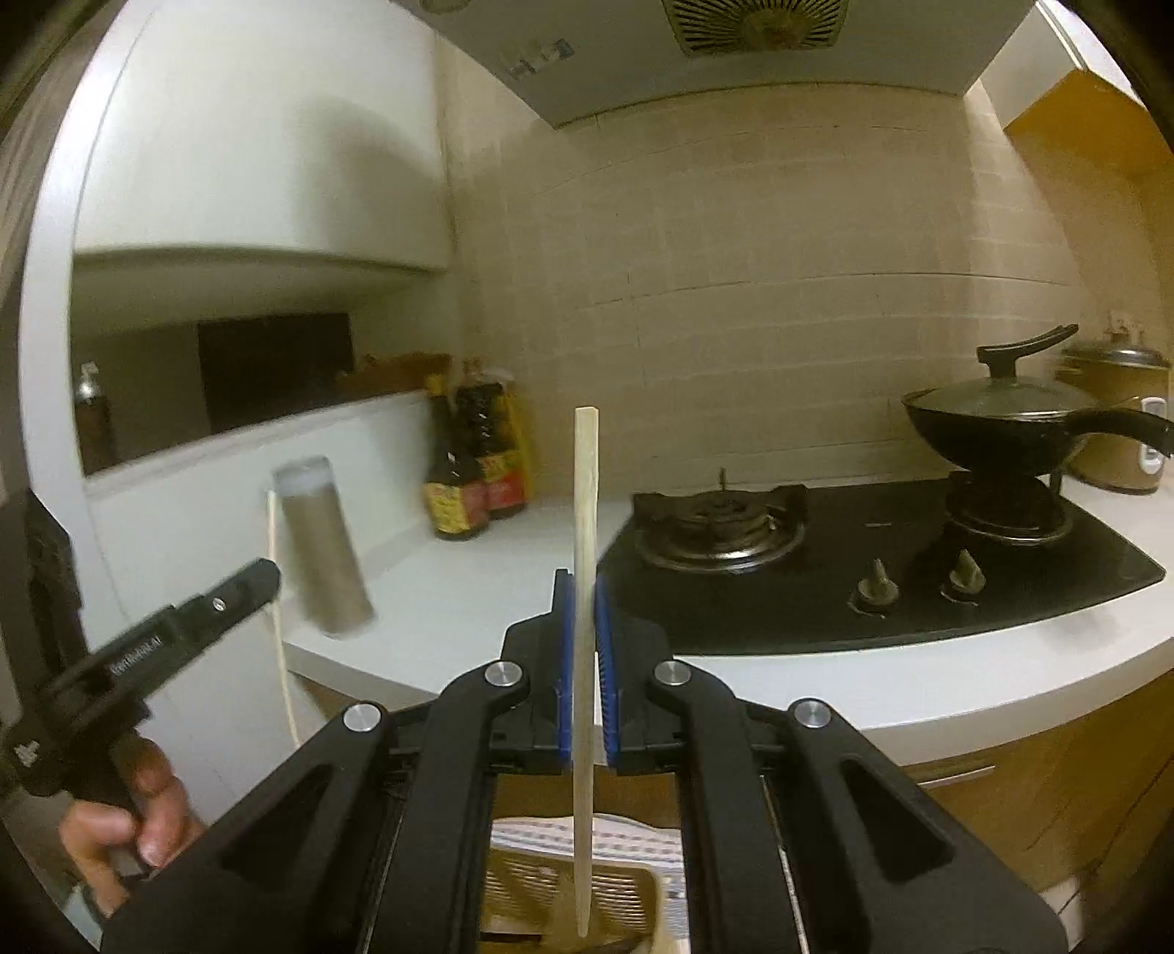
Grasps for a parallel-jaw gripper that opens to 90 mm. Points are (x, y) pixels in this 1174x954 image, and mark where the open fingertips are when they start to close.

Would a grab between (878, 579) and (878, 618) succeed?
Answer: Yes

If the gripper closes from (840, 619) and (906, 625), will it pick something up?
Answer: No

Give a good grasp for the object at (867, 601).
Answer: [[846, 597], [907, 602]]

